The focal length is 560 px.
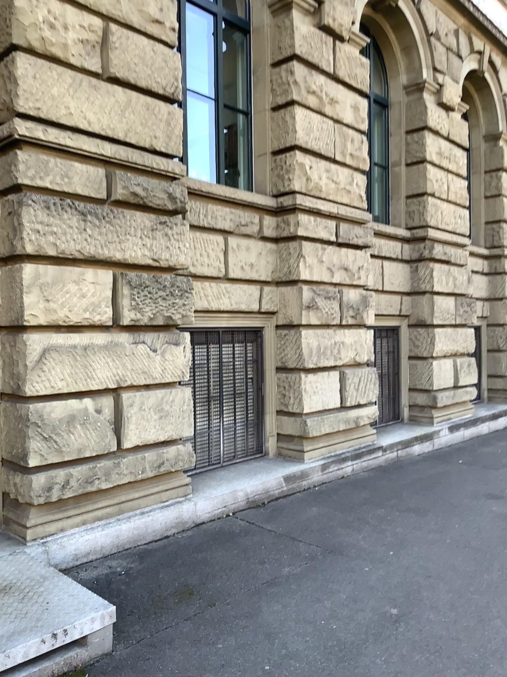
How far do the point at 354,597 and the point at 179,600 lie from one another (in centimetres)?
109

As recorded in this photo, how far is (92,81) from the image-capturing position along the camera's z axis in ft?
14.7

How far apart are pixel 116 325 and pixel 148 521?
162 centimetres

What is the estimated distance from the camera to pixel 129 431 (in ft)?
15.2

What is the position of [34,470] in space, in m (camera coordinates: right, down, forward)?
(-1.58, 1.01, 4.04)

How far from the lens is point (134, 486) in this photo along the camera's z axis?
15.1 feet

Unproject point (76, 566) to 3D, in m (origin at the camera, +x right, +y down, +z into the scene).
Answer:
(-1.25, 1.66, 3.97)

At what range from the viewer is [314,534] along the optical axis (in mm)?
4559

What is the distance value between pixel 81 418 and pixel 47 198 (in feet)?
5.49

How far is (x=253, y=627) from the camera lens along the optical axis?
3186 mm

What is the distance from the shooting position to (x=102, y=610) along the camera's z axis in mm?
2945

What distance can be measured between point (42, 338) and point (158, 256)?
4.16ft

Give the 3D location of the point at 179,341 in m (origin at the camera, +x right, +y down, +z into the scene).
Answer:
(-0.65, 0.09, 4.99)

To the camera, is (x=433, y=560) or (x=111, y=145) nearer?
(x=433, y=560)

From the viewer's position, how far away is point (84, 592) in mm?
3109

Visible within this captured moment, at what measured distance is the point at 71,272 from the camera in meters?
4.24

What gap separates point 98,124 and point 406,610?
4138 mm

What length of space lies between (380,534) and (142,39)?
463 cm

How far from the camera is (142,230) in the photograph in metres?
4.76
